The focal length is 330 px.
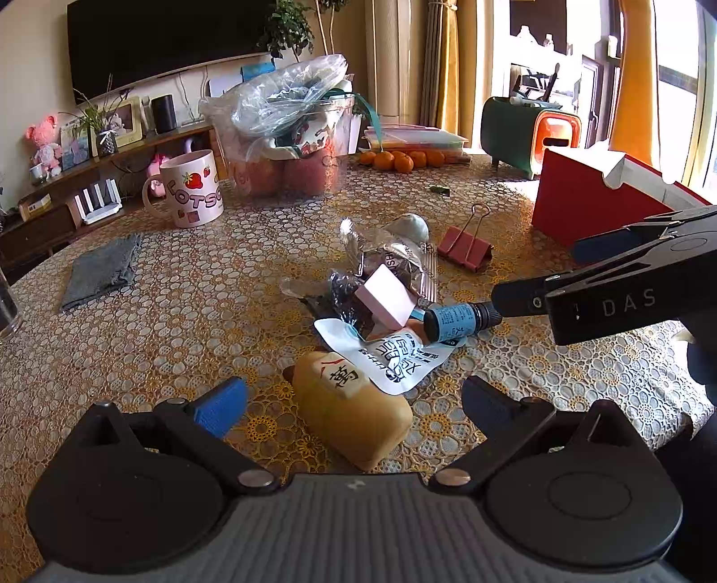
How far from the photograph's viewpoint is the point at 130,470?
5.3 centimetres

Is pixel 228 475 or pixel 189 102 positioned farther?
pixel 189 102

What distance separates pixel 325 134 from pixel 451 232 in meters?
0.24

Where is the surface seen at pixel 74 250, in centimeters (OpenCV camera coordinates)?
(-47.8, -8.3, 42.0)

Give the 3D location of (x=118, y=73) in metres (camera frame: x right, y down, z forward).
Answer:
(-1.259, -1.201, 1.137)

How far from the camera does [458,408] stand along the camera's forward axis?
0.20 metres

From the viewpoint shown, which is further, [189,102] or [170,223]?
[189,102]

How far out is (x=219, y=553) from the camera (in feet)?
0.12

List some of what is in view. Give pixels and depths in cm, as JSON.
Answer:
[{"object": "red binder clip", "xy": [466, 245], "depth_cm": 32.3}, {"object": "white printed pouch", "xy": [395, 359], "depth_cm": 19.0}, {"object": "grey cloth", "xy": [101, 269], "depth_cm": 33.8}, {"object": "blue label", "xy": [457, 321], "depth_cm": 23.2}, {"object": "yellow mahjong-tile block", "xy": [354, 417], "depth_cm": 15.4}, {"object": "pink mug", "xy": [191, 189], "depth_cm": 39.5}]

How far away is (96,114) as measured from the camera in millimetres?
1197

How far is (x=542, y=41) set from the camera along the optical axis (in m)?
1.47

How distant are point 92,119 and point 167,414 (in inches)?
79.63

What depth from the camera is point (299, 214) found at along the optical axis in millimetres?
438

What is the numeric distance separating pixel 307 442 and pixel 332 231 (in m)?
0.26

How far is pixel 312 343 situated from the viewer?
251 mm

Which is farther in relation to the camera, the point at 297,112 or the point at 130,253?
the point at 297,112

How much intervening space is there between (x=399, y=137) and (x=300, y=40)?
1.33m

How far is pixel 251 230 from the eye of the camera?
405mm
